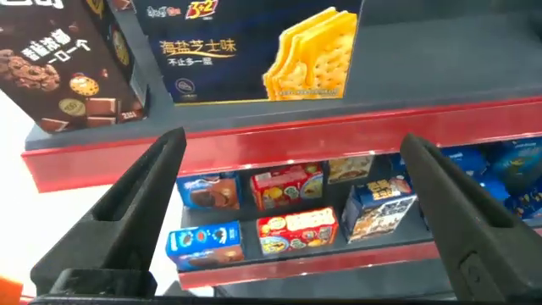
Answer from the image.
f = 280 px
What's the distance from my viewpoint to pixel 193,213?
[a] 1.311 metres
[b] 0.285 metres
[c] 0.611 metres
c
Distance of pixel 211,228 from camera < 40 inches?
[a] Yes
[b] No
a
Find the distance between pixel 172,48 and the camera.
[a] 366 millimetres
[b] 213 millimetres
b
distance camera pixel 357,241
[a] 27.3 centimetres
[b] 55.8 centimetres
b
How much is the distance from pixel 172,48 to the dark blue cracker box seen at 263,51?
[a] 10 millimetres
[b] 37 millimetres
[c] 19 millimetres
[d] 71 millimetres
d
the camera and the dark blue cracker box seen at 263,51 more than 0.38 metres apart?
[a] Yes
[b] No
b
